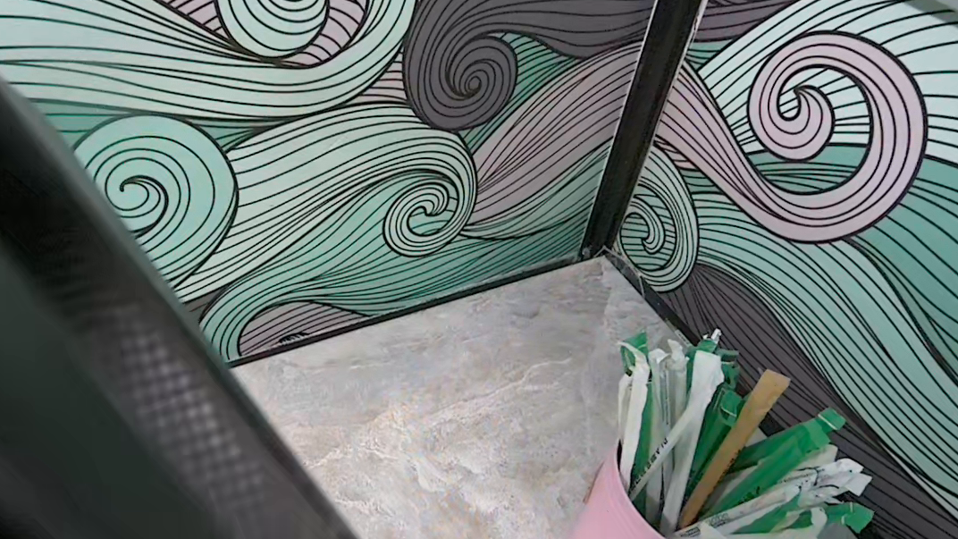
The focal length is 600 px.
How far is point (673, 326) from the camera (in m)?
0.70
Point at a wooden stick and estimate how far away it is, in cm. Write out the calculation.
Pixel: (774, 381)
Edge pixels: (682, 514), (779, 373)
Apparent span = sqrt((779 - 682)**2 + (514 - 373)**2) = 171 px
Physical span ~ 11.2 cm
Depth = focal length * physical span / apparent span = 600 * 11.2 / 171 = 39.3 cm
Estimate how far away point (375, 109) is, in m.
0.57
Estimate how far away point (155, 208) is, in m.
0.55
